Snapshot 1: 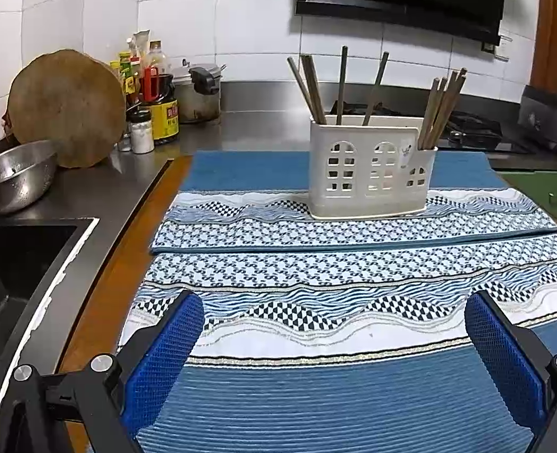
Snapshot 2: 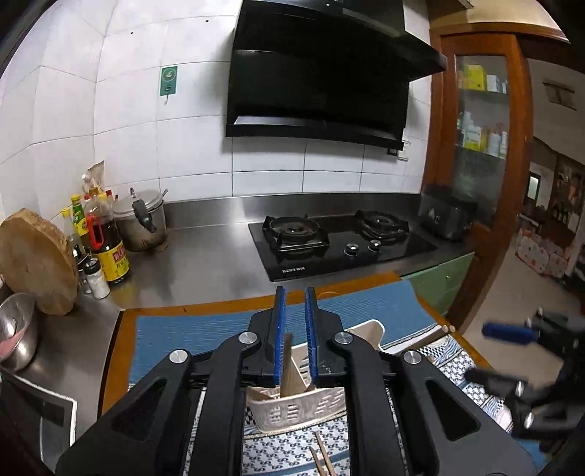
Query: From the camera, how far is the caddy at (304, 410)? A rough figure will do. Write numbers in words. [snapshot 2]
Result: twenty-two centimetres
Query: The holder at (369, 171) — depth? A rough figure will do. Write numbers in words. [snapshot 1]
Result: forty-five centimetres
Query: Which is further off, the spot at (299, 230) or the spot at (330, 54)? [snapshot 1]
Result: the spot at (330, 54)
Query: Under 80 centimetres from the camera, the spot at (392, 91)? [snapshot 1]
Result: nope
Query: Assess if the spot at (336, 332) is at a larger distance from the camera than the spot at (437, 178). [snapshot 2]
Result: nope
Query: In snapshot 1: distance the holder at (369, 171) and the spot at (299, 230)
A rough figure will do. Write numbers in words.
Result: thirteen centimetres
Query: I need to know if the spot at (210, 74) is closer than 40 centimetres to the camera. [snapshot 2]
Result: nope
